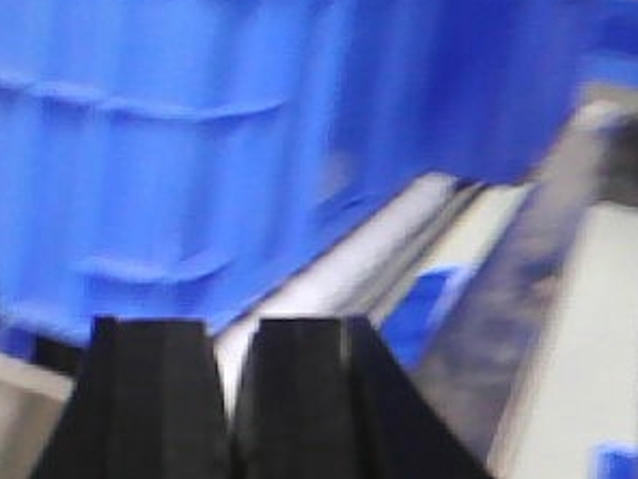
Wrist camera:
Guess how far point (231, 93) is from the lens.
15.1 inches
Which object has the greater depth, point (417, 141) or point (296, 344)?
point (417, 141)
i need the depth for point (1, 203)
15.3 inches
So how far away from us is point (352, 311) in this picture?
20.7 inches
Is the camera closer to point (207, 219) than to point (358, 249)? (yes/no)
yes
